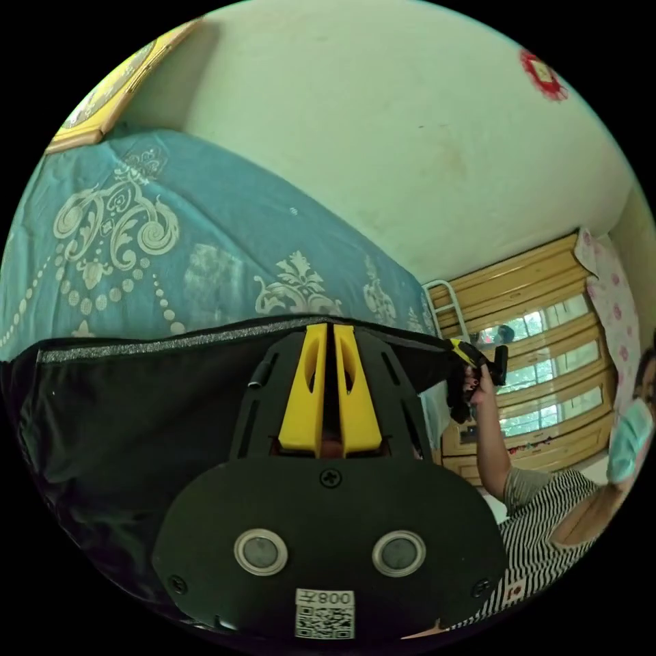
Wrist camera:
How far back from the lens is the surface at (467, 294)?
1127mm.
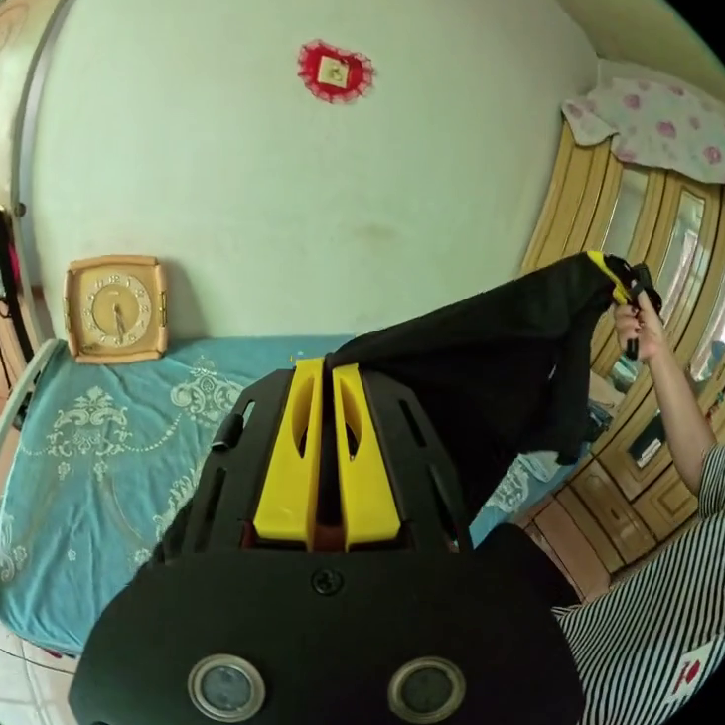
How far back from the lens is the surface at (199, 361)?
791mm.
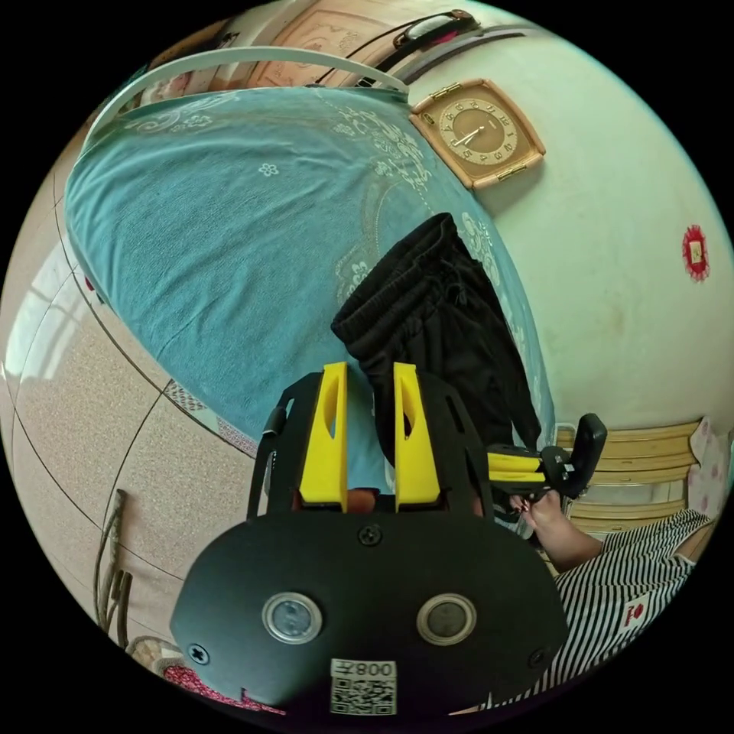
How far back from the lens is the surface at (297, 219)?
164mm.
